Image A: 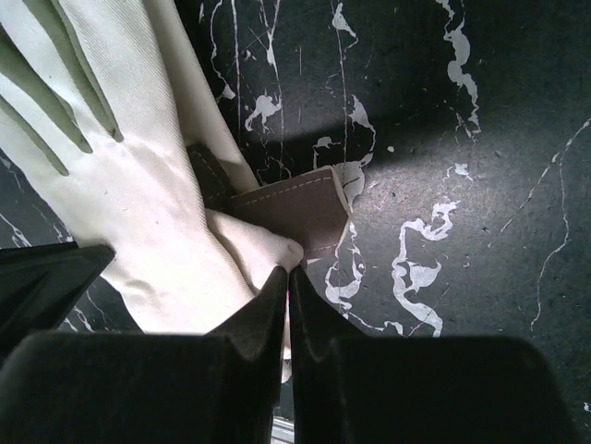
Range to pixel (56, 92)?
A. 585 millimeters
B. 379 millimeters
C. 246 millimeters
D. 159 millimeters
D.
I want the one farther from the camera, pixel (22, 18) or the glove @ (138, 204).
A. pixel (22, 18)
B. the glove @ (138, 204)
B.
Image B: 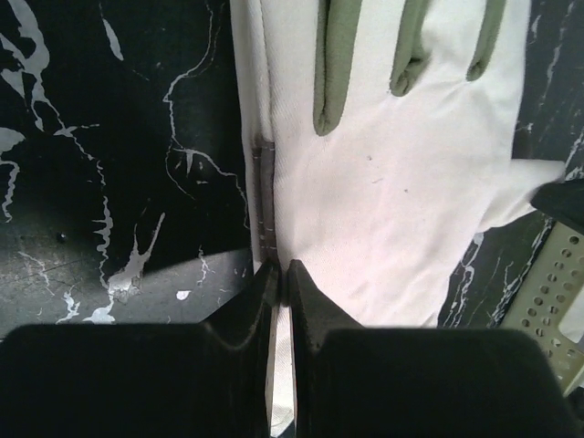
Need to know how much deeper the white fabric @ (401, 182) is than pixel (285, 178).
31 millimeters
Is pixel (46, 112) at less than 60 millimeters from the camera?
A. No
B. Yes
A.
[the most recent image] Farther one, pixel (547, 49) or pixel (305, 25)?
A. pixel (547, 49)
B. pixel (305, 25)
A.
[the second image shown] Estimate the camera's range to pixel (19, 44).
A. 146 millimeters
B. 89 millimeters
B.
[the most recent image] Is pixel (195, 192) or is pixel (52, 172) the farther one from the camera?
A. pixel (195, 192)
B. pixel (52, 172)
A.
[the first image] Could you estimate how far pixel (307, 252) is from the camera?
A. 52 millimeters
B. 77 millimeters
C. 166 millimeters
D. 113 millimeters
C.
